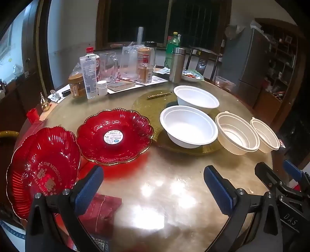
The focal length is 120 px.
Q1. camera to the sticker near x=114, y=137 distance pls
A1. About 25 centimeters from the camera.

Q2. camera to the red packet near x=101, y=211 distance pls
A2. About 14 centimeters from the camera.

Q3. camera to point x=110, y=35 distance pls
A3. About 113 centimeters from the camera.

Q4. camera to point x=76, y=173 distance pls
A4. About 17 centimeters from the camera.

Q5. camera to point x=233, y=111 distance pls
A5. About 47 centimeters from the camera.

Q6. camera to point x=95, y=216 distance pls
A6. About 13 centimeters from the camera.

